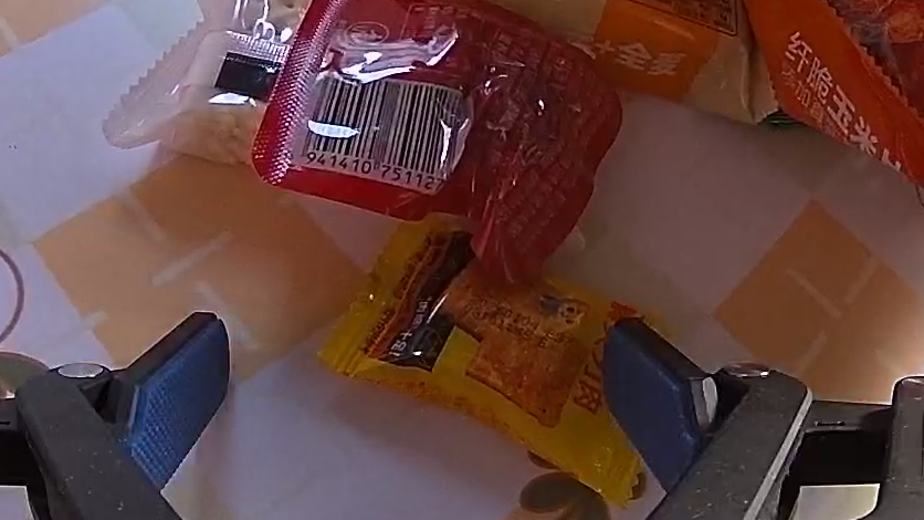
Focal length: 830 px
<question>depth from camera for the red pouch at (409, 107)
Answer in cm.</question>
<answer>17.1 cm.</answer>
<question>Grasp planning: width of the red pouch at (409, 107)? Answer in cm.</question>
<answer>7.1 cm.</answer>
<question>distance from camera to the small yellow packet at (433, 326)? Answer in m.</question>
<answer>0.165 m.</answer>
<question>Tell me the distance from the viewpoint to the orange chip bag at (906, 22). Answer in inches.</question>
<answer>6.2 in.</answer>
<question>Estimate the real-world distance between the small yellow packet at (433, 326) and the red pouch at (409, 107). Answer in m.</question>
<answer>0.045 m.</answer>
